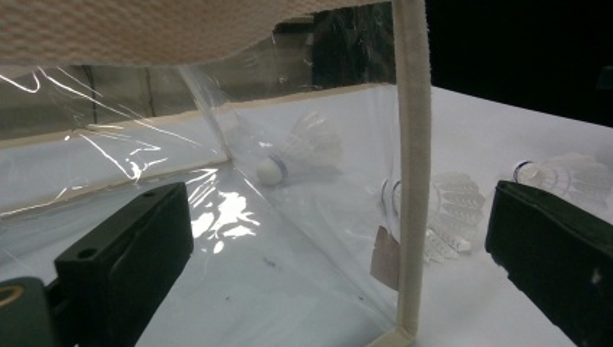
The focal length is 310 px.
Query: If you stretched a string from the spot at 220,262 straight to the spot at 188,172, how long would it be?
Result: 132 millimetres.
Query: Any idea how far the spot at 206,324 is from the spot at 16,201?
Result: 225 millimetres.
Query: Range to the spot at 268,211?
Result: 261 millimetres.
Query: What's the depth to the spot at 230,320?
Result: 169 millimetres.
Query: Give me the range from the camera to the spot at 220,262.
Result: 207 millimetres.
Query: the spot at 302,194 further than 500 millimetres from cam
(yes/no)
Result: No.
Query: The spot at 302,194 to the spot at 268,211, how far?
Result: 42 millimetres.
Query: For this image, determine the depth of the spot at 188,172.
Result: 308 millimetres.
